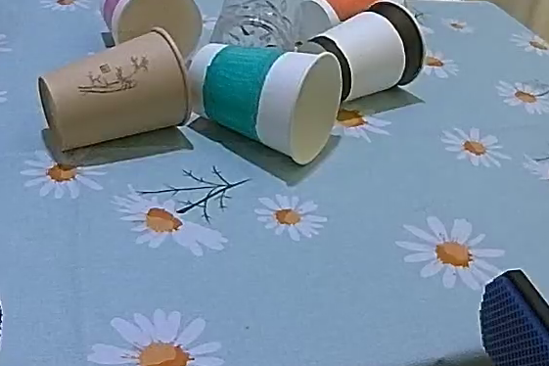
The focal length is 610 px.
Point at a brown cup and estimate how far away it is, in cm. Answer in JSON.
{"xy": [124, 90], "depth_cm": 37.8}
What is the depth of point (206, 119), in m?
0.45
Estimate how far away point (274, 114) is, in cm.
38.0
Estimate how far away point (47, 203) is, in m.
0.34
